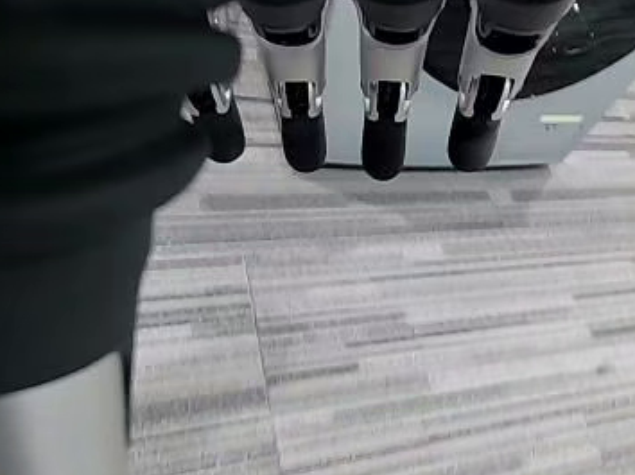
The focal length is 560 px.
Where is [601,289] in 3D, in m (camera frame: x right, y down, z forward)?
(0.483, 0.088, 0.927)

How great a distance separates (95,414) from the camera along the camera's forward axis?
0.205ft

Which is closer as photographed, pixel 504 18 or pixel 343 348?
pixel 504 18

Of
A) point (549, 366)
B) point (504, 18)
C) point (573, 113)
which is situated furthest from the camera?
point (573, 113)

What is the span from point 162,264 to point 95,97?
75.2 cm

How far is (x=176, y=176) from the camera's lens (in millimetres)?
65

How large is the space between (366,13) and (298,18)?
0.016 metres

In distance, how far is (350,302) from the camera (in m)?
0.807

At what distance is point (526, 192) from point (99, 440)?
3.424 feet

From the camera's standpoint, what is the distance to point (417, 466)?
687 mm

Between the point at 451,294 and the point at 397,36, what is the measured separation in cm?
74.4

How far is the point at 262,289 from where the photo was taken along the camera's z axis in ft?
2.583

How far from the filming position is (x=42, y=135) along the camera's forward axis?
0.160 feet

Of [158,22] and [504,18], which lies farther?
[504,18]

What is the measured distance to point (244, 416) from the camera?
679 millimetres

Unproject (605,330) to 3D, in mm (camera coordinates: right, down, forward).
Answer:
(466, 151, 879)

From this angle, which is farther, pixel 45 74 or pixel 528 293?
pixel 528 293

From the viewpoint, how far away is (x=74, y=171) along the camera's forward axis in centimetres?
5.1

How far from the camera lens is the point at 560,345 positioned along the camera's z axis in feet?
2.768

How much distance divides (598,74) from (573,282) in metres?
0.330

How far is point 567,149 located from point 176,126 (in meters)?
1.060

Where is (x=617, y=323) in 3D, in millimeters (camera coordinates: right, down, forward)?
(494, 141, 892)

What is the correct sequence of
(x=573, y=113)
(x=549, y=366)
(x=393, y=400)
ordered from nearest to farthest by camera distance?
(x=393, y=400)
(x=549, y=366)
(x=573, y=113)
